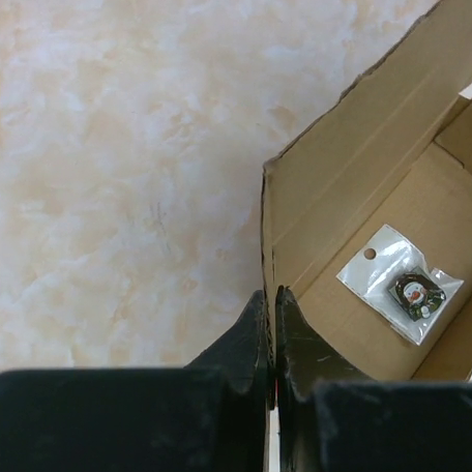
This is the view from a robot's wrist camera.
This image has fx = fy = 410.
Query: Is the small plastic packet too wide to grasp if the fingers open to 5 cm? Return a boolean.
Result: True
Query: Which way does the box at (442, 200) have to go in the picture to reach the small plastic packet? Up or down?
Result: down
